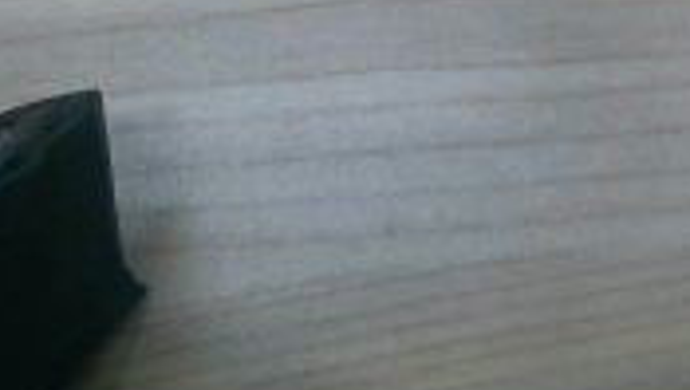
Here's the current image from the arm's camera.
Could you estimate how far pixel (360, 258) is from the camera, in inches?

3.9 in

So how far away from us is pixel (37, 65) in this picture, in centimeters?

11.3 cm

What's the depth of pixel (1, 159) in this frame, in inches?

2.9 in

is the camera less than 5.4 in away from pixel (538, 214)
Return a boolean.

true

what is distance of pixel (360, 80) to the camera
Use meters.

0.107 m

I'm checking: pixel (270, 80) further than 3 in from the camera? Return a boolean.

true

